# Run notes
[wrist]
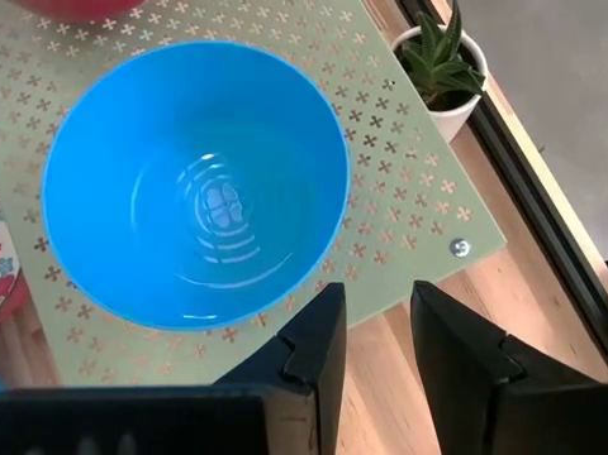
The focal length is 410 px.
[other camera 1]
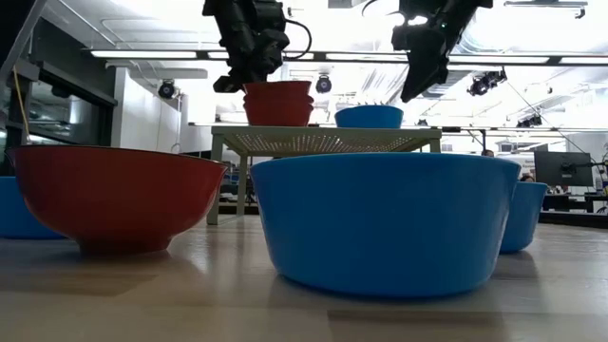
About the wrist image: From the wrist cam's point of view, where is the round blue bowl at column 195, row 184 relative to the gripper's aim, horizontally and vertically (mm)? Left by 84 millimetres; up by 5 millimetres
